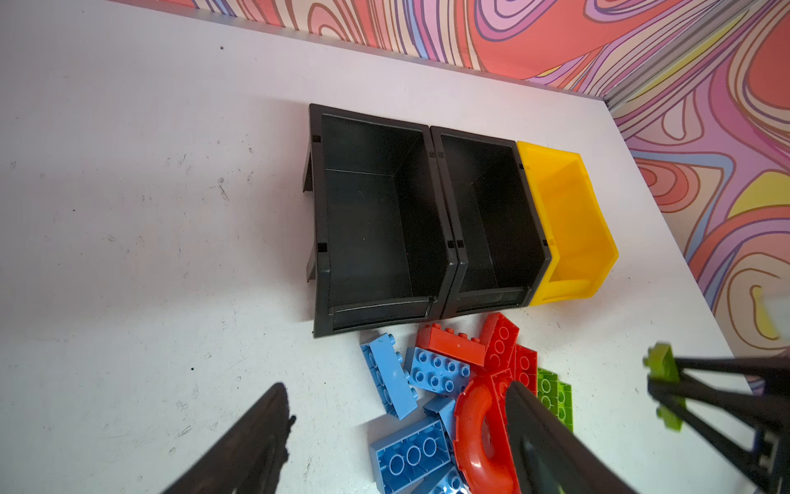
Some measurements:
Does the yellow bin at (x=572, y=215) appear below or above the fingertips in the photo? Above
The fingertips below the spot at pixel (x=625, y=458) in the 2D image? No
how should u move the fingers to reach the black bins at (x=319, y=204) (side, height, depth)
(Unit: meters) Left: 0.060 m, up: 0.015 m, forward: 0.144 m
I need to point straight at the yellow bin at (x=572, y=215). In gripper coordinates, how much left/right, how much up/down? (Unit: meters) Right: 0.252 m, down: 0.056 m
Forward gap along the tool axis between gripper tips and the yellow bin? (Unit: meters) 0.305 m
